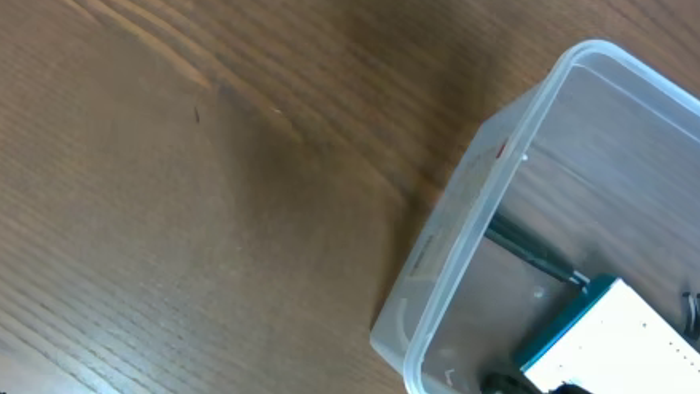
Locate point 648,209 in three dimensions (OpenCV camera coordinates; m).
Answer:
(0.198, 0.009, 0.367)

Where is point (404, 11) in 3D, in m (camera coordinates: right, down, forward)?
(0.033, -0.117, 0.342)

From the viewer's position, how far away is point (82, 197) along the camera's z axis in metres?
0.279

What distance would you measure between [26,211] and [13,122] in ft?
0.168

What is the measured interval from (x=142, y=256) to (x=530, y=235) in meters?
0.239

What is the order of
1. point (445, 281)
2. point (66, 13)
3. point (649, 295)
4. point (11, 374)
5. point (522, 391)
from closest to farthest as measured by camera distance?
point (445, 281) < point (11, 374) < point (66, 13) < point (522, 391) < point (649, 295)

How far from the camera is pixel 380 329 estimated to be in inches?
11.85

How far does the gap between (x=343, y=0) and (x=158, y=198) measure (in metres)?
0.168

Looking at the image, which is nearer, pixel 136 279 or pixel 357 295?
pixel 136 279

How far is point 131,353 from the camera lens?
27.4cm

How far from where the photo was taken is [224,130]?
304 millimetres

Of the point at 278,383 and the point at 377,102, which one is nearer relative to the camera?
the point at 278,383

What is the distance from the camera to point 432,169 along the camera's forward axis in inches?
13.10

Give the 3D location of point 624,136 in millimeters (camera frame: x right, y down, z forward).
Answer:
(182, -40, 370)

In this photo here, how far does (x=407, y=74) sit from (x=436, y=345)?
0.557ft

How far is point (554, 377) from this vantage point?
30.2 centimetres

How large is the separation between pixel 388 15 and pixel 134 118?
0.558 ft

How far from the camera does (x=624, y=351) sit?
305 millimetres

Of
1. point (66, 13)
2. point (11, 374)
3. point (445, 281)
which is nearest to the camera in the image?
point (445, 281)

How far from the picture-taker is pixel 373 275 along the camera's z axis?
1.032ft

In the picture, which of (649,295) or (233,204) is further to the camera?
(649,295)

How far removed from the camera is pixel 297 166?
31.2cm

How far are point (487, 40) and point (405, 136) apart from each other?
0.284 ft
